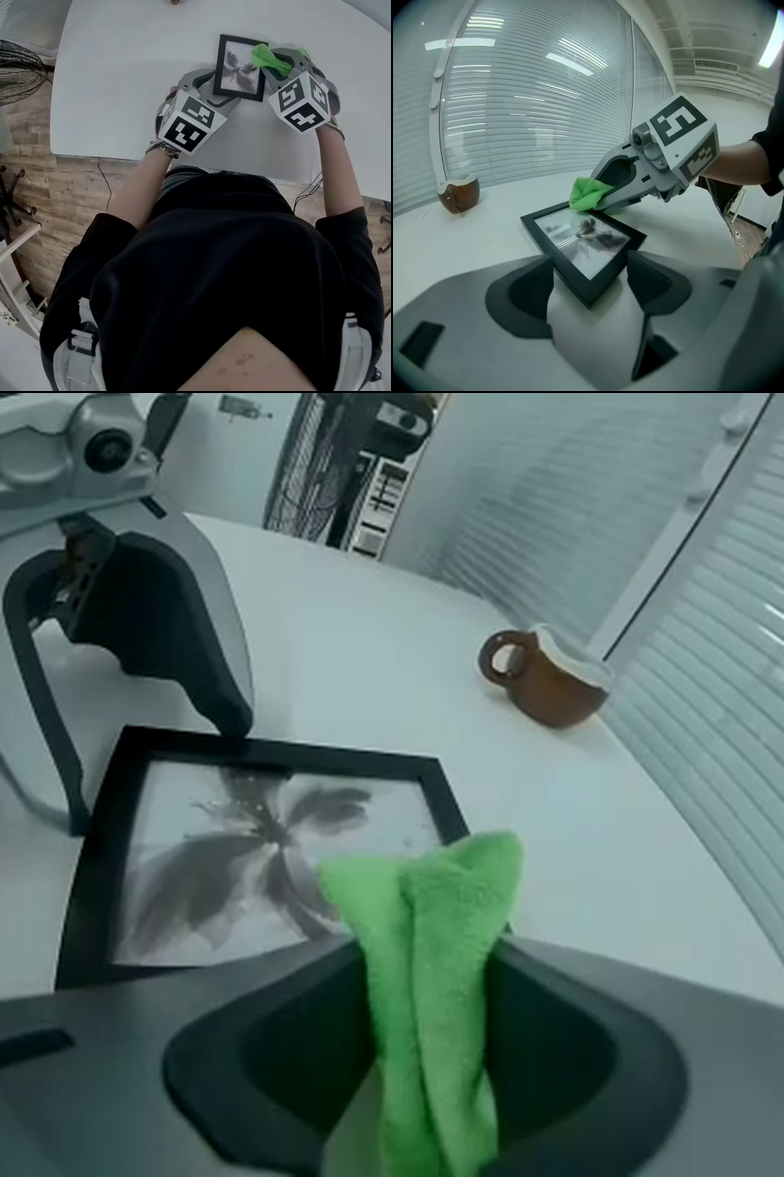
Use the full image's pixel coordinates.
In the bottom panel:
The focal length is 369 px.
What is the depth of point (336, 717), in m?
0.21
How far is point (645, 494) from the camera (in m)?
0.39
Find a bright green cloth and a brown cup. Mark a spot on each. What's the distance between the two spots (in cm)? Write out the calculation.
Bright green cloth: at (432, 999), depth ≈ 8.0 cm
Brown cup: at (547, 675), depth ≈ 30.1 cm
Gap across the image ≈ 15.9 cm
Depth gap = 30.1 − 8.0 = 22.1 cm
Distance = √(gap across the image² + depth gap²) = √(15.9² + 22.1²) = 27.2 cm
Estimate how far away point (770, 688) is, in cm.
28.2
